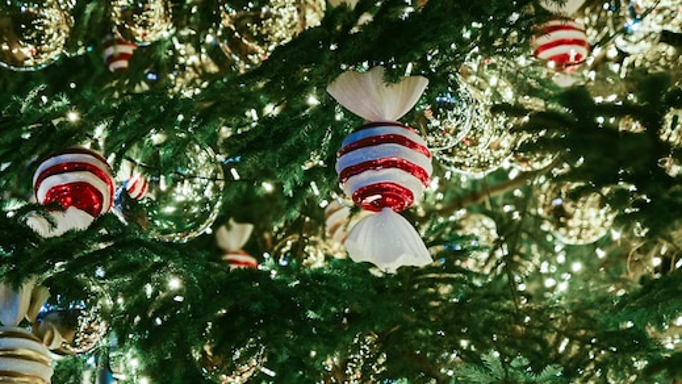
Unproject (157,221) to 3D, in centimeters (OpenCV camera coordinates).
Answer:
(-44, 7, 271)

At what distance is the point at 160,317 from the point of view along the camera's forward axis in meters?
3.28

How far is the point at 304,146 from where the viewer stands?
9.56 feet

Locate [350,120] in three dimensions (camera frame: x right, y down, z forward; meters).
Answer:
(0.02, -0.18, 2.90)

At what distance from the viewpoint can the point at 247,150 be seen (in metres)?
2.89

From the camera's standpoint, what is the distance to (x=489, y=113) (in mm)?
3079

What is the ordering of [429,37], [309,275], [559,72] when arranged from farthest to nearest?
1. [559,72]
2. [309,275]
3. [429,37]

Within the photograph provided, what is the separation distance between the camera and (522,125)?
263 cm

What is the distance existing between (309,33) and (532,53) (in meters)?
1.19

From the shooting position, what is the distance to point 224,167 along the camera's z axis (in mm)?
3342

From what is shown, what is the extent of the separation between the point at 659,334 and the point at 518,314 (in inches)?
34.9

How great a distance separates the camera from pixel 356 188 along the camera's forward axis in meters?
2.63

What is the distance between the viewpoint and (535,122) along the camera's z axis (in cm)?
259

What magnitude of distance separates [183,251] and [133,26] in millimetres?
1047

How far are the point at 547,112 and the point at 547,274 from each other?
9.18ft

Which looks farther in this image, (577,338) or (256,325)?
(577,338)

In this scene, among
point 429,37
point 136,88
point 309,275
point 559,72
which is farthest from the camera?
point 136,88

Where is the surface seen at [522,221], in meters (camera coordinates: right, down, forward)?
(0.77, 0.13, 4.82)

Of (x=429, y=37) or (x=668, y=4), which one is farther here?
(x=668, y=4)

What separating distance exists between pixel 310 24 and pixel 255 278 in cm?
74

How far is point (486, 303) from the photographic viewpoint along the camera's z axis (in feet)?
12.0

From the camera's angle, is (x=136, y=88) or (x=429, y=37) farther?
(x=136, y=88)

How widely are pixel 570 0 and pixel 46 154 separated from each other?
193 centimetres
